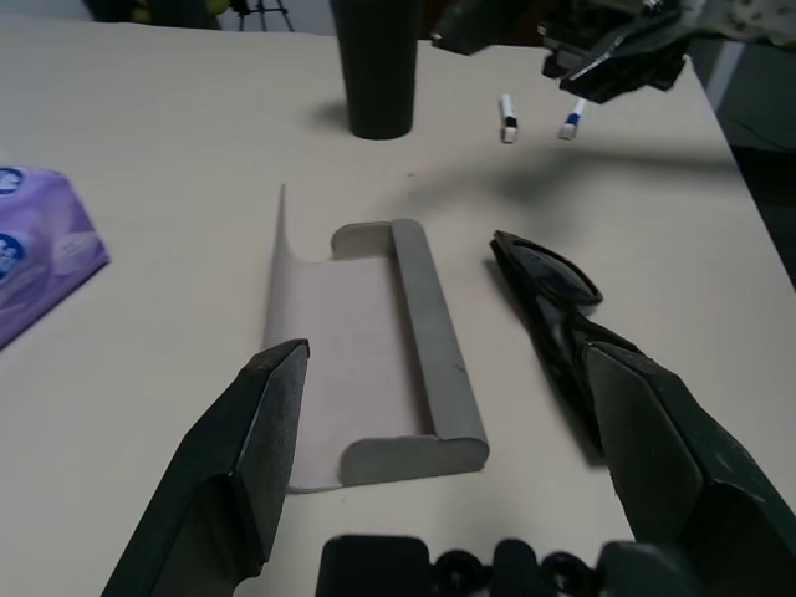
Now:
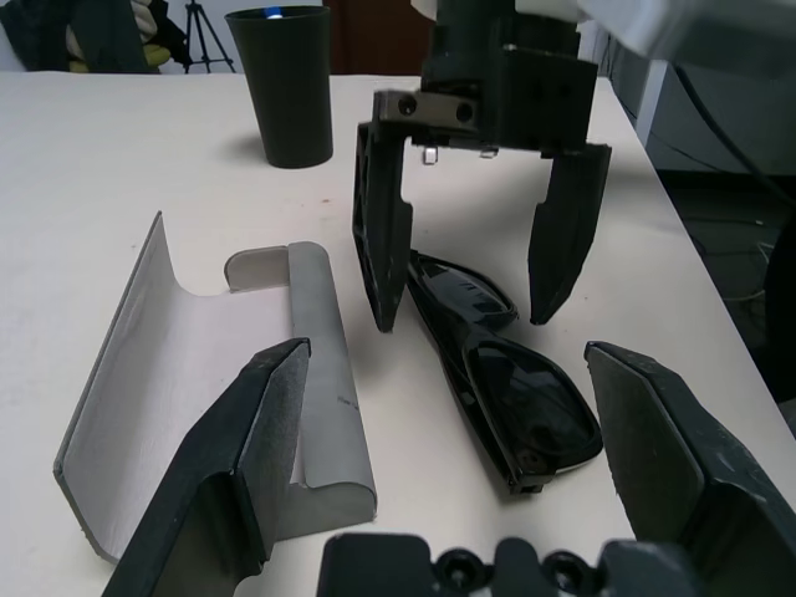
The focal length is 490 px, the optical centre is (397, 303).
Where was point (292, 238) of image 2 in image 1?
[388, 212]
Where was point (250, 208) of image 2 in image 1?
[340, 178]
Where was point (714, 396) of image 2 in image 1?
[787, 389]
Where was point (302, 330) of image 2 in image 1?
[415, 302]
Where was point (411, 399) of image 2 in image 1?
[506, 370]
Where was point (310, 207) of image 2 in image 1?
[397, 180]
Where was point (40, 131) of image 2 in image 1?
[130, 87]
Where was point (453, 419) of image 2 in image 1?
[545, 390]
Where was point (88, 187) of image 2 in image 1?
[186, 148]
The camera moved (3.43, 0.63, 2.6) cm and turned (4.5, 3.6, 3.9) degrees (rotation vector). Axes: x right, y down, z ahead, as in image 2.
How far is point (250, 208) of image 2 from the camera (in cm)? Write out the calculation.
In image 1: (340, 178)
Lens distortion: small
Corrected for the turn = (340, 178) rotated by (-4.5, -3.6, -3.9) degrees = (303, 222)
Disparity in x = 303 − 250 = 53 px
Pixels from centre = 303 − 397 = -94 px
Depth = (focal length × move right − pixels from centre × move ahead) ÷ disparity = (490 × 3.43 − (-94) × 2.6) ÷ 53 = (1680.7 − (-244.4)) ÷ 53 = 1925.1 ÷ 53 = 36.3 cm
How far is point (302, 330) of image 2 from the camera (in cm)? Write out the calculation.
In image 1: (415, 302)
Lens distortion: small
Corrected for the turn = (415, 302) rotated by (-4.5, -3.6, -3.9) degrees = (385, 340)
Disparity in x = 385 − 302 = 83 px
Pixels from centre = 385 − 397 = -12 px
Depth = (focal length × move right − pixels from centre × move ahead) ÷ disparity = (490 × 3.43 − (-12) × 2.6) ÷ 83 = (1680.7 − (-31.2)) ÷ 83 = 1711.9 ÷ 83 = 20.6 cm
